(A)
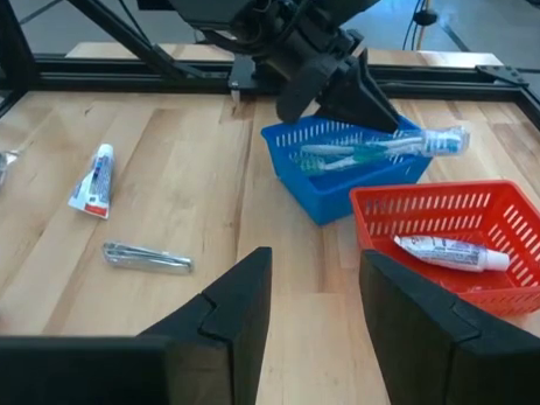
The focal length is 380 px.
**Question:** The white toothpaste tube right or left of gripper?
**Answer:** Right

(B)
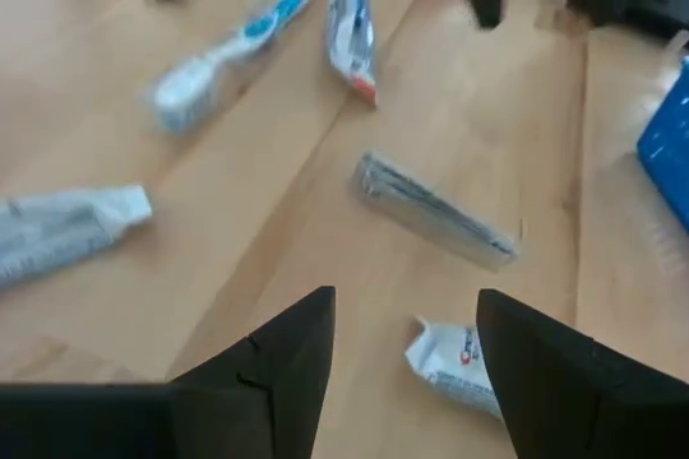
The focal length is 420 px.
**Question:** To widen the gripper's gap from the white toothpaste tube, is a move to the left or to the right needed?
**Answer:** Right

